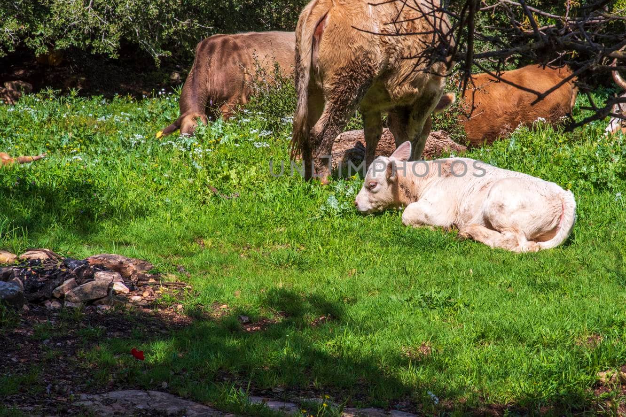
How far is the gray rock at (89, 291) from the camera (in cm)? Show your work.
Edges: (64, 298), (109, 285)
Physical span: about 36.4 cm
Span in the image = sqrt((109 - 64)^2 + (298 - 285)^2) = 47 px
Focal length: about 1390 px
Depth = focal length * physical span / span in the image = 1390 * 36.4 / 47 = 1076.5 cm
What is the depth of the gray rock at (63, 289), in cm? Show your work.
Edges: (53, 296), (75, 278)
Physical span: about 22.4 cm
Span in the image = sqrt((75 - 53)^2 + (296 - 278)^2) = 28 px
Depth = focal length * physical span / span in the image = 1390 * 22.4 / 28 = 1112.0 cm
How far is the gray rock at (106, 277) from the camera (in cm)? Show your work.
Edges: (93, 276), (122, 277)
Physical span: about 23.0 cm
Span in the image = sqrt((122 - 93)^2 + (277 - 276)^2) = 29 px
Depth = focal length * physical span / span in the image = 1390 * 23.0 / 29 = 1102.4 cm
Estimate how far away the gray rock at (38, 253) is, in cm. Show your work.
Edges: (19, 257), (62, 257)
Physical span: about 37.5 cm
Span in the image = 62 - 19 = 43 px
Depth = focal length * physical span / span in the image = 1390 * 37.5 / 43 = 1212.2 cm
